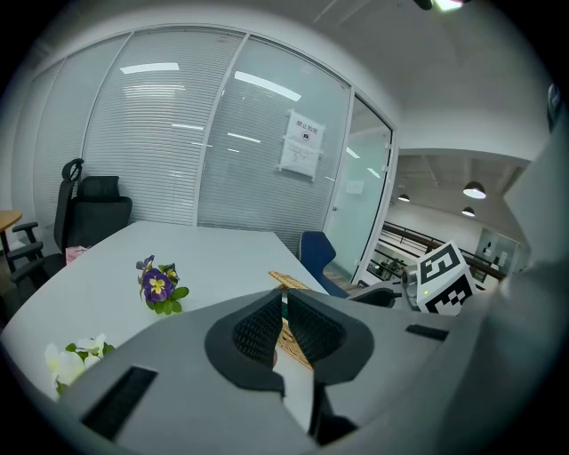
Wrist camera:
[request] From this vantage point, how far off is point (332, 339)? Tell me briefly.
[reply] Roughly 0.059 metres from the viewpoint.
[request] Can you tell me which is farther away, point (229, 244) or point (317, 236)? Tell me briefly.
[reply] I'd go with point (317, 236).
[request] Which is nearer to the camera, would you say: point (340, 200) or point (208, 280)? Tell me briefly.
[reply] Point (208, 280) is closest.
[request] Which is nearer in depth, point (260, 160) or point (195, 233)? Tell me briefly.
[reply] That would be point (195, 233).
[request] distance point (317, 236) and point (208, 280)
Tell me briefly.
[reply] Looks like 0.888 metres.
